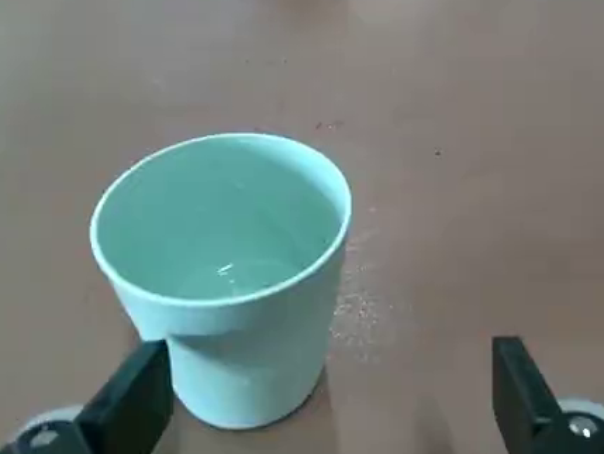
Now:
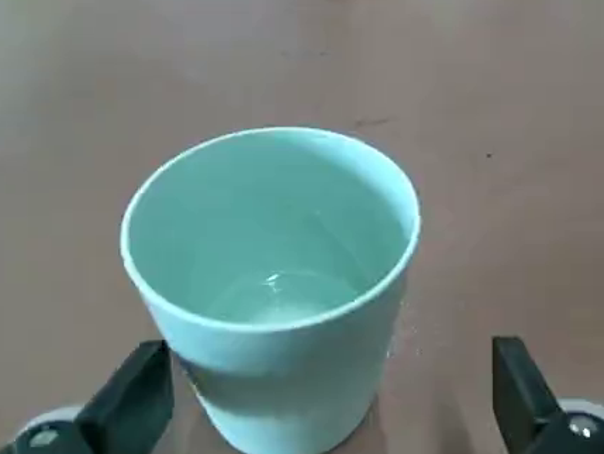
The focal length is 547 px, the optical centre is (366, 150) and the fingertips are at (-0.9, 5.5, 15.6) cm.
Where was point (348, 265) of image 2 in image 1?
[294, 252]
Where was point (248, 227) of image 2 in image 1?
[206, 222]
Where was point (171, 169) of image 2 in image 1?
[135, 174]
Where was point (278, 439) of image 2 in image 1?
[232, 406]
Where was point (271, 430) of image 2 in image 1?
[225, 398]
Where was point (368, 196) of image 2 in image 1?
[311, 191]
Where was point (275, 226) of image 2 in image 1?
[230, 220]
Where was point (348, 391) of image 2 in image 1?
[293, 361]
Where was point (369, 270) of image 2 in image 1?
[310, 253]
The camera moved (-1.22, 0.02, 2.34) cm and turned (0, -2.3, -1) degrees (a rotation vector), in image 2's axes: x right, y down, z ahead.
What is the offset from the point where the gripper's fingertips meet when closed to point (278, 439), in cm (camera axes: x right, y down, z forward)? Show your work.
In image 1: (232, 406)
Lens distortion: small
Without the rotation = (232, 406) rotated by (0, 2.3, 1) degrees = (251, 402)
Shift in y = 402 - 439 = -37 px
Pixels from centre = 402 - 150 = 252 px
Depth = (focal length * move down - pixels from centre * move ahead) / shift = (547 * 0.02 - 252 * 2.34) / (-37) = (10.94 - 589.68) / (-37) = -578.74 / (-37) = 15.6 cm
Right of the camera = (x - centre x) * depth / focal length = (278 - 366) * 15.6 / 547 = -2.5 cm
Down from the camera = (y - centre y) * depth / focal length = (439 - 150) * 15.6 / 547 = 8.2 cm
From the fingertips = (right, down, depth) - fingertips = (-2.5, 8.2, 15.6) - (-0.9, 5.5, 15.6) = (-1.6, 2.7, 0.0) cm
Is that point where the fingertips would close? no
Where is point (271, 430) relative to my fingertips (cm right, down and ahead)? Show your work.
In image 1: (225, 398)
Lens distortion: small
Without the rotation = (225, 398) rotated by (0, 2.3, 1) degrees = (244, 393)
Shift in y = 393 - 430 = -37 px
Pixels from centre = 393 - 150 = 243 px
Depth = (focal length * move down - pixels from centre * move ahead) / shift = (547 * 0.02 - 243 * 2.34) / (-37) = (10.94 - 568.62) / (-37) = -557.68 / (-37) = 15.1 cm
Right of the camera = (x - centre x) * depth / focal length = (271 - 366) * 15.1 / 547 = -2.6 cm
Down from the camera = (y - centre y) * depth / focal length = (430 - 150) * 15.1 / 547 = 7.7 cm
From the fingertips = (right, down, depth) - fingertips = (-2.6, 7.7, 15.1) - (-0.9, 5.5, 15.6) = (-1.7, 2.2, -0.5) cm
Is that point where the fingertips would close? no
